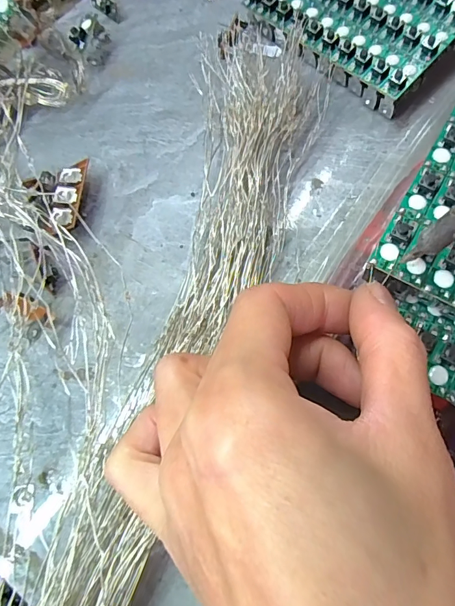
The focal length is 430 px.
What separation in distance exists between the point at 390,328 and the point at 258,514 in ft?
0.193

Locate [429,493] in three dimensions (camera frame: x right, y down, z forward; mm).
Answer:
(40, 38, 82)

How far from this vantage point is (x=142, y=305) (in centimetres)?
17.5

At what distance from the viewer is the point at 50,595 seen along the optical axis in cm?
12.4

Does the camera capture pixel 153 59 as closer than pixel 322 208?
No

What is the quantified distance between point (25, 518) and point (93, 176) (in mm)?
138

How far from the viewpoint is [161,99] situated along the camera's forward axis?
209mm

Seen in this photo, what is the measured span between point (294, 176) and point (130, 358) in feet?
0.342

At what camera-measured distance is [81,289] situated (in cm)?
18.0

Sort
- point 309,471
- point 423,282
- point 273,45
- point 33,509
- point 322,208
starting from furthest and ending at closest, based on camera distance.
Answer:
point 273,45 → point 322,208 → point 33,509 → point 423,282 → point 309,471

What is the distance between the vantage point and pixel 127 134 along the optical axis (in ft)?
0.671

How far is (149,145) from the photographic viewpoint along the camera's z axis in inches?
7.92

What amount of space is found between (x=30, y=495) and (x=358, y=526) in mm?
126

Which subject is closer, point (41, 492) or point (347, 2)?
point (41, 492)

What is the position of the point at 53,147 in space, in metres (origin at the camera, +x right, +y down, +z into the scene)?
(-0.080, -0.073, 0.206)

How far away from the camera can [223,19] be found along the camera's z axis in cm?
22.2

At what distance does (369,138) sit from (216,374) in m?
0.150

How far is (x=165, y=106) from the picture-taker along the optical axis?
0.208 m

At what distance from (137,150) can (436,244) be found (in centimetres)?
14.1

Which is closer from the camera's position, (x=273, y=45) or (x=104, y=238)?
(x=104, y=238)

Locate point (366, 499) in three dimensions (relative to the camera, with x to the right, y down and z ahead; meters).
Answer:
(0.026, 0.036, 0.076)

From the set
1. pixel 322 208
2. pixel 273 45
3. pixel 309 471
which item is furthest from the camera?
pixel 273 45

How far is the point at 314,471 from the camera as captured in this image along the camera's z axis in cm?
7.7
